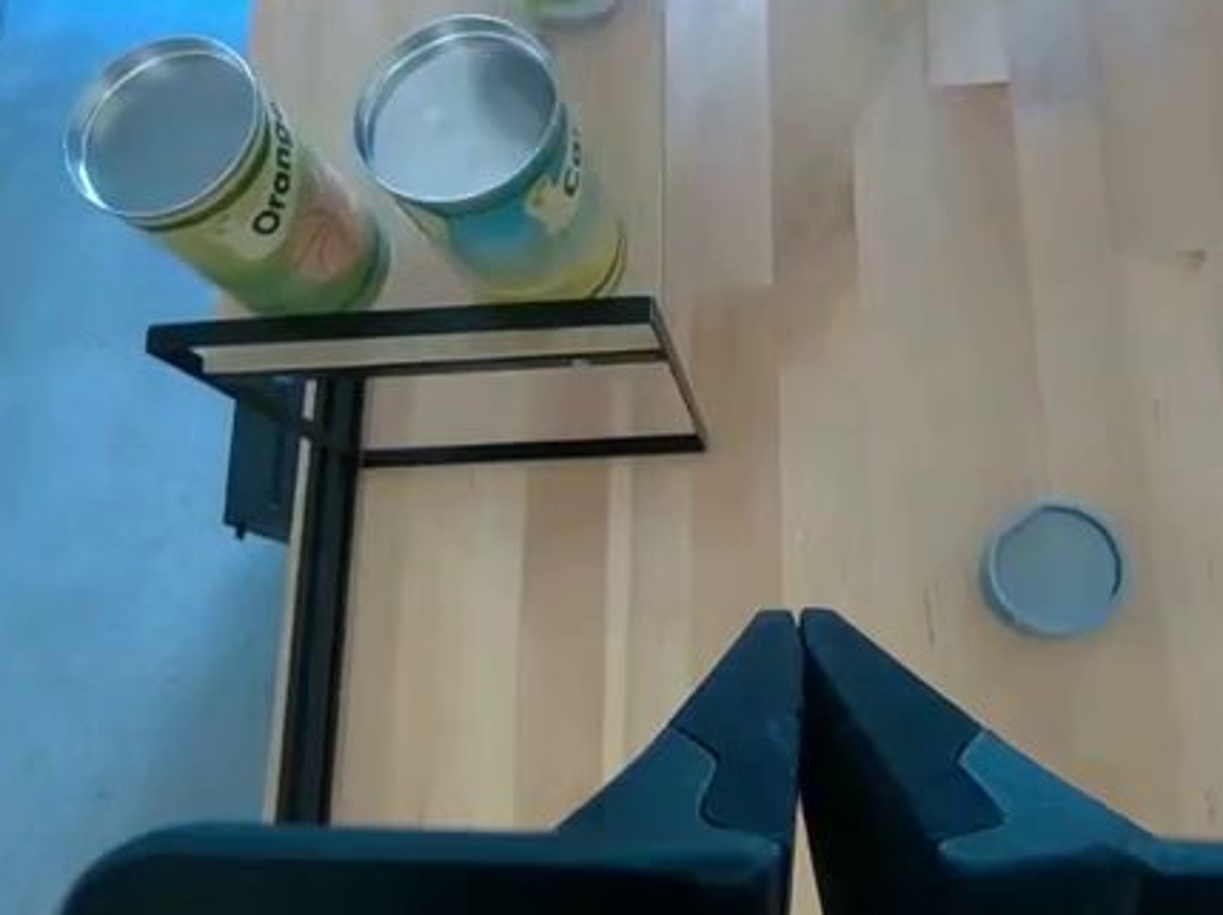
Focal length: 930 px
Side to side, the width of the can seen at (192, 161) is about 6 cm.
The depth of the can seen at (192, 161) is 30 cm.
